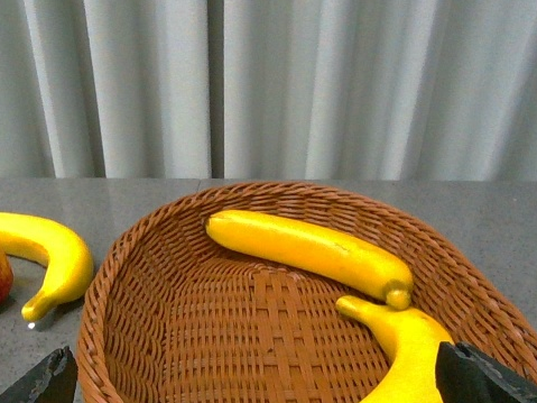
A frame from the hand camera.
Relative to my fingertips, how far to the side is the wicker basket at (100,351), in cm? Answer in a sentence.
To line the gripper up with the wicker basket at (100,351), it needs to move 6.6 cm left.

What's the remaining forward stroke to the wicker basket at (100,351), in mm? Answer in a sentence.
Measured along the approach axis, the fingertips are short of the wicker basket at (100,351) by 109 mm.

